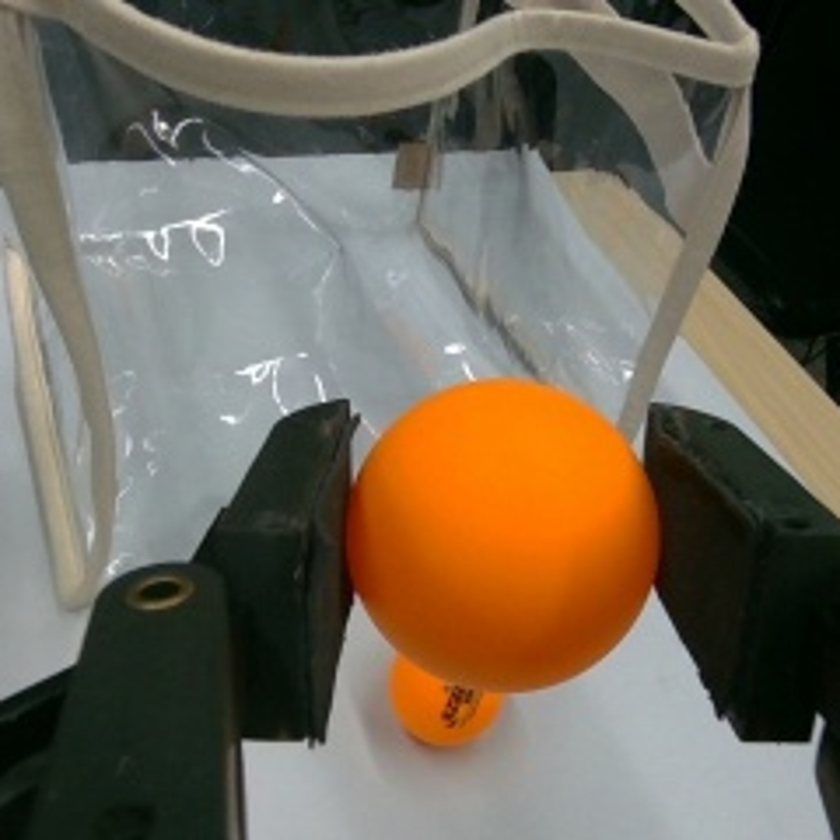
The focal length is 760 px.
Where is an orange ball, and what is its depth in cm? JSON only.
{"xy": [502, 526], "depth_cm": 8.0}
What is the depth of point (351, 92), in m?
0.140
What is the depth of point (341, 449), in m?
0.093
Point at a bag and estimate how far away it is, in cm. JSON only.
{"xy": [173, 134], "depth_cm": 42.7}
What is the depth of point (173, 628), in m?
0.062
